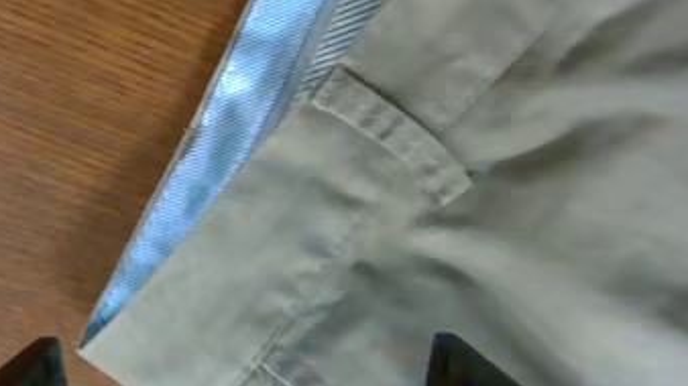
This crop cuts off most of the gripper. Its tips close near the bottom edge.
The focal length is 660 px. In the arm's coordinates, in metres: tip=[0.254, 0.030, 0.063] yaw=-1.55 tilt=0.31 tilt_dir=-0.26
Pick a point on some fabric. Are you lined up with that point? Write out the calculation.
Fabric: pixel (579, 175)
Spot straight below the gripper: (222, 220)
Gap right in the image ≈ 0.099 m
Gap up in the image ≈ 0.010 m
Image right, in the arm's axes = (cos(yaw), sin(yaw)) = (cos(-1.55), sin(-1.55)) = (0.021, -1.000)
Image up, in the arm's axes = (-sin(yaw), cos(yaw)) = (1.000, 0.021)
Move = gap right × image right + gap up × image up = 0.099 × (0.021, -1.000) + 0.010 × (1.000, 0.021) = (0.012, -0.099) m
New position = tip + move = (0.254, 0.030) + (0.012, -0.099) = (0.266, -0.069) m
Length of the move = √(0.012² + (-0.099)²) = 0.100 m
Lined up (within 0.02 m)? 0.100 ≥ 0.02, so no
